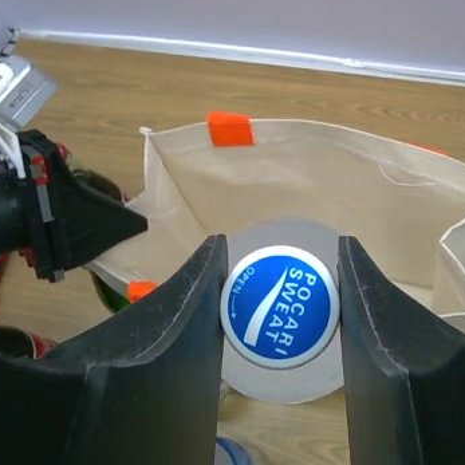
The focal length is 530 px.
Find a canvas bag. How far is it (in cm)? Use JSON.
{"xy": [422, 209], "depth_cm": 48.5}
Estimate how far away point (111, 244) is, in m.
0.431
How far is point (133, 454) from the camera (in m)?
0.066
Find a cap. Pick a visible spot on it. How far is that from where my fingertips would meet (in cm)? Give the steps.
Where the fingertips would meet: pixel (283, 248), depth ≈ 14.9 cm
Cap: pixel (279, 295), depth ≈ 12.6 cm
Ahead = object depth − fingertip depth = 12.6 − 14.9 = -2.3 cm
Right of the fingertips ≈ 0.0 cm
Down from the fingertips ≈ 0.8 cm
Straight-line distance = √(ahead² + right² + down²) = √((-2.3)² + 0.0² + 0.8²) = 2.4 cm
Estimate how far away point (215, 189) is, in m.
0.539
